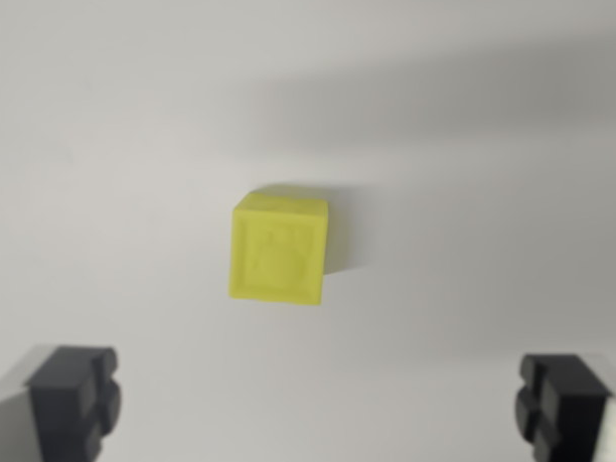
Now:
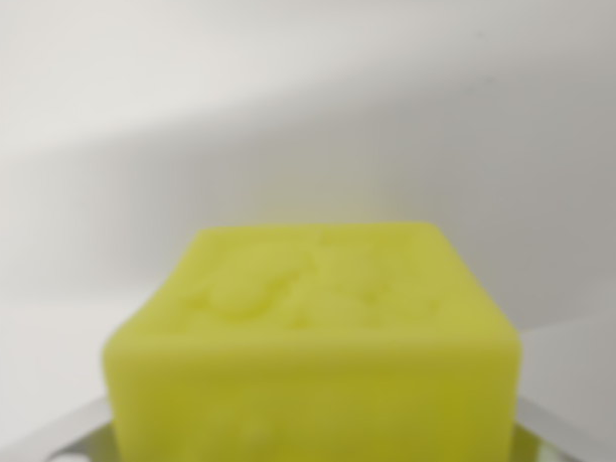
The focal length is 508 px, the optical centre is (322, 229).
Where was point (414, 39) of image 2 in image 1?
[329, 135]
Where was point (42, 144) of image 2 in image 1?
[179, 159]
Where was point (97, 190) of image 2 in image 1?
[197, 180]
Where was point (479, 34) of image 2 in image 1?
[354, 135]
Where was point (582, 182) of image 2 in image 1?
[394, 197]
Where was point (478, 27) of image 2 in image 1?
[353, 133]
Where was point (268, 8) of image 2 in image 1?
[274, 118]
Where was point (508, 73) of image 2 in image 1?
[365, 151]
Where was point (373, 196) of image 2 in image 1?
[310, 194]
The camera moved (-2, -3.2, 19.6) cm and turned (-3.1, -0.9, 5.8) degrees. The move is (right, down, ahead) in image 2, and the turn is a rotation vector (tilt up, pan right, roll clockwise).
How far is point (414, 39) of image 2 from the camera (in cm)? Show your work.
Same point in image 1: (329, 135)
Lens distortion: small
Corrected for the turn = (329, 135) rotated by (3.1, 0.9, -5.8) degrees = (326, 106)
Parallax in x = 326 - 414 = -88 px
Pixels from centre = 326 - 322 = 4 px
Depth = (focal length · move right - pixels from centre · move ahead) / parallax = (508 · (-2) - 4 · 19.6) / (-88) = (-1016 - 78.4) / (-88) = -1094.4 / (-88) = 12.4 cm
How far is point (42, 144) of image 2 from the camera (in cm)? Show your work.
Same point in image 1: (179, 159)
Lens distortion: small
Corrected for the turn = (179, 159) rotated by (3.1, 0.9, -5.8) degrees = (179, 146)
Parallax in x = 179 - 42 = 137 px
Pixels from centre = 179 - 322 = -143 px
Depth = (focal length · move right - pixels from centre · move ahead) / parallax = (508 · (-2) - (-143) · 19.6) / 137 = (-1016 - (-2802.8)) / 137 = 1786.8 / 137 = 13.0 cm
